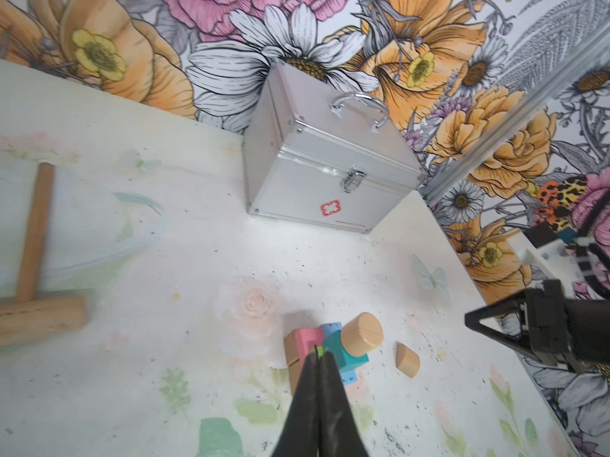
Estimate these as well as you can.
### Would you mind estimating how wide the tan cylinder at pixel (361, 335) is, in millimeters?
39 millimeters

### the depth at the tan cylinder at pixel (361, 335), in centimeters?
22.5 centimeters

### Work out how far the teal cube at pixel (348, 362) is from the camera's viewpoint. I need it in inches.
9.3 inches

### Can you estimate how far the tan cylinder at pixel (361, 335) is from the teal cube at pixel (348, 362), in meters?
0.030 meters

